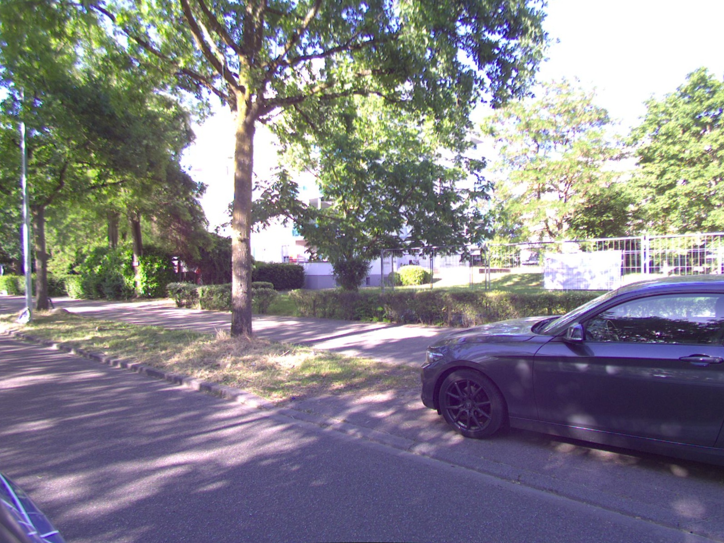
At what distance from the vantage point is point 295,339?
1021cm

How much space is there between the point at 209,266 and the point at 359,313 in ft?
49.3

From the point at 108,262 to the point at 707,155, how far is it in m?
31.0

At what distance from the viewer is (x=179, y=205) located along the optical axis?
22.7m

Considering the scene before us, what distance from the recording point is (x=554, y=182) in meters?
28.8

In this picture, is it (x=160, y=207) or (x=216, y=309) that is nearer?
(x=216, y=309)

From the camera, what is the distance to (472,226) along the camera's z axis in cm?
1969

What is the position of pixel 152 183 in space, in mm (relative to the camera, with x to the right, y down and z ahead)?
(-9151, -3714, 19876)

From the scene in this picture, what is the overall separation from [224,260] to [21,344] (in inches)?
591

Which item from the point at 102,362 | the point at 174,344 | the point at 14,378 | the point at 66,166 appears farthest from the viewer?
the point at 66,166

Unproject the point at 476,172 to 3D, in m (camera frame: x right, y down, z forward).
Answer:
(4.10, -3.45, 16.04)

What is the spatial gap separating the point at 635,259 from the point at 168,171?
1504 inches

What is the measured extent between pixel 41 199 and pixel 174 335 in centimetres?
900

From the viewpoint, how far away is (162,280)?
953 inches

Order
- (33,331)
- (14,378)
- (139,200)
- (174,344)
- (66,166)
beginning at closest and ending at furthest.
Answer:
(14,378) → (174,344) → (33,331) → (66,166) → (139,200)

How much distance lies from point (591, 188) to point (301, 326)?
1687 cm

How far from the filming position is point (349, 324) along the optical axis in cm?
1260

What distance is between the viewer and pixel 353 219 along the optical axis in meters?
15.6

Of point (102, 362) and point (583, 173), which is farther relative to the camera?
point (583, 173)

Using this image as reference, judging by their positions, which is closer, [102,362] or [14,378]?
[14,378]

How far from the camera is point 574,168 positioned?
73.2 ft

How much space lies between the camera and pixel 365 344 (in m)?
9.28

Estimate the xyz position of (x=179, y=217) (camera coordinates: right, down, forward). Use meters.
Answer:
(-8.88, -2.56, 22.17)
